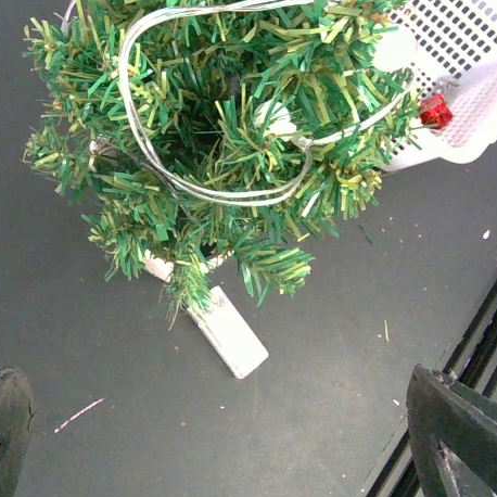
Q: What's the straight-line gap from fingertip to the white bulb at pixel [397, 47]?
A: 5.0 inches
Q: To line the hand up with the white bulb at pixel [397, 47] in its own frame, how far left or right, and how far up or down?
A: right: 2.3 inches and up: 2.7 inches
